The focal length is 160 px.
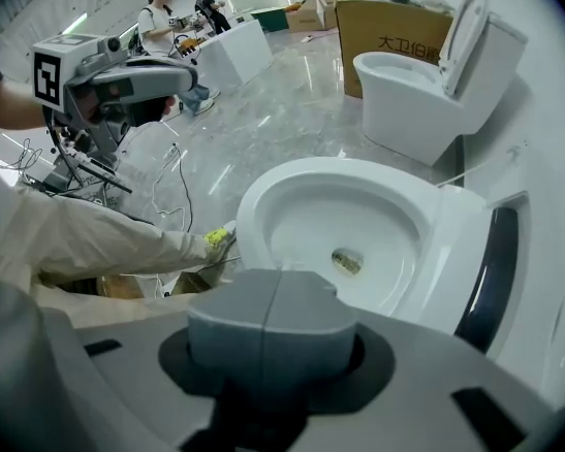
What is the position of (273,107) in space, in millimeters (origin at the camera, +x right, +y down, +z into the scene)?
(-65, -919, 1029)

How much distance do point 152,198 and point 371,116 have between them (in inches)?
68.40

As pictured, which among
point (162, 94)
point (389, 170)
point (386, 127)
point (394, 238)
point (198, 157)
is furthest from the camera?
point (198, 157)

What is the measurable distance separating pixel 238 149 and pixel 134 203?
1331mm

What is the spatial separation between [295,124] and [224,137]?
567 mm

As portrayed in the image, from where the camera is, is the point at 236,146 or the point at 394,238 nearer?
the point at 394,238

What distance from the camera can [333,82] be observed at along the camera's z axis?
3.164 ft

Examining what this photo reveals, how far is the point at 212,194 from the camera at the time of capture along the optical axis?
0.93 meters

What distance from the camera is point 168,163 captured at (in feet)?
4.02

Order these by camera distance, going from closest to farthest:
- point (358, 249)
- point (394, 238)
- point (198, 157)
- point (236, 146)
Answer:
point (394, 238)
point (358, 249)
point (236, 146)
point (198, 157)

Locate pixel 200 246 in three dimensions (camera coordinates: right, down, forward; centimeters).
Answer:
(-37.4, 9.5, 66.1)

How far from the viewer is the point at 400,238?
0.33m

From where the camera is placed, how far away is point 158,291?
821 mm

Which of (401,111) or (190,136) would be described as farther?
(190,136)

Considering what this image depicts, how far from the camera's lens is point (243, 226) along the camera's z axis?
0.33 metres

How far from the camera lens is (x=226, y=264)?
0.78m

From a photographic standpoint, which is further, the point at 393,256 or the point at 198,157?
the point at 198,157

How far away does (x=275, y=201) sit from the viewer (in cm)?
37.5

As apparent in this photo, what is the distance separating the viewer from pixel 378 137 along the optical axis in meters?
0.67

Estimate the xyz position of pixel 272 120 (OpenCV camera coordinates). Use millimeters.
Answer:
(-69, -760, 983)

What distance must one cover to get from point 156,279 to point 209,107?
1737 mm

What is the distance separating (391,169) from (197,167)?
122.4cm

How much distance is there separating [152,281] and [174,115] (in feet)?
6.69
